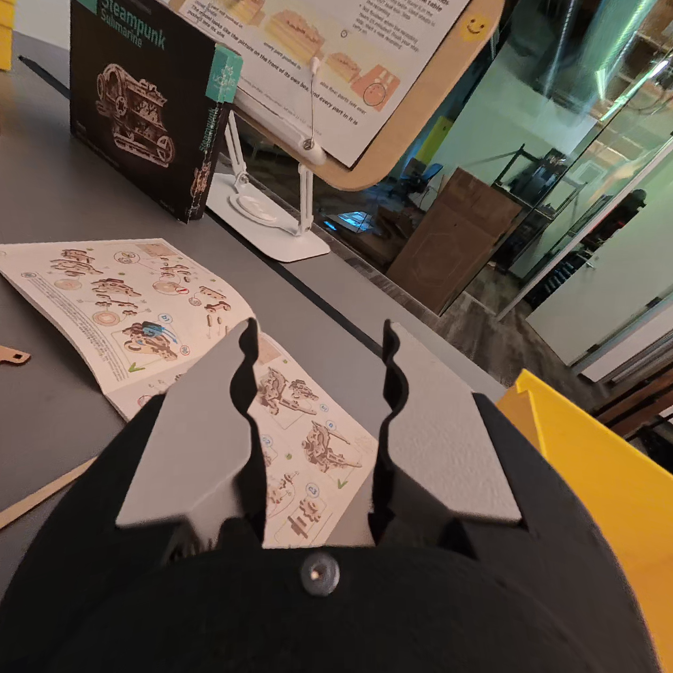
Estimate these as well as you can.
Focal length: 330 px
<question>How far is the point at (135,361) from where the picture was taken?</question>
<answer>In camera coordinates, the point at (135,361) has a depth of 20.6 centimetres.</answer>
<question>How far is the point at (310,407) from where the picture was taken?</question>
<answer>In camera coordinates, the point at (310,407) has a depth of 26.5 centimetres.</answer>
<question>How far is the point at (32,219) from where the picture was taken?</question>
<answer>In camera coordinates, the point at (32,219) has a depth of 26.4 centimetres.</answer>
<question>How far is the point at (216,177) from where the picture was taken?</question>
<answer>In camera coordinates, the point at (216,177) has a depth of 52.8 centimetres.</answer>
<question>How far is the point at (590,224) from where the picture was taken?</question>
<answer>In camera coordinates, the point at (590,224) has a depth of 314.5 centimetres.</answer>
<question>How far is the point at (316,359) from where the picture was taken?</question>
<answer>In camera coordinates, the point at (316,359) has a depth of 31.9 centimetres.</answer>
